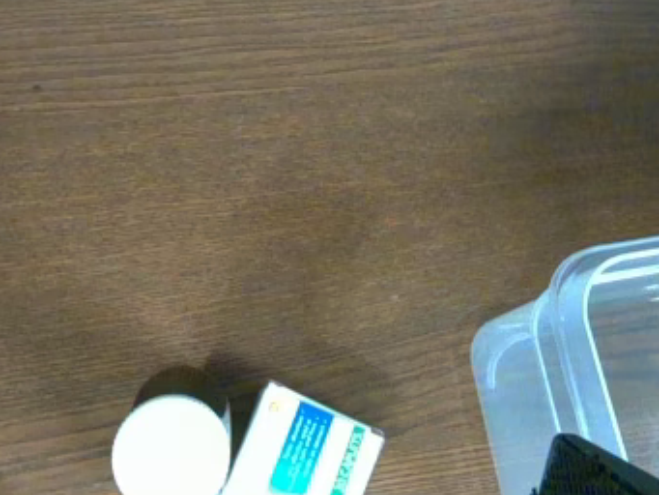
Operator: Estimate the true distance between pixel (x=200, y=178) and pixel (x=480, y=134).
Robot: 0.141 metres
Operator: In this image, which is closer: pixel (x=26, y=478) or pixel (x=559, y=93)?
Robot: pixel (x=26, y=478)
Operator: Distance of pixel (x=136, y=223) relative to pixel (x=474, y=14)?
Robot: 0.210 metres
Operator: I want to know how far pixel (x=136, y=223) is from the camera.
Robot: 0.281 metres
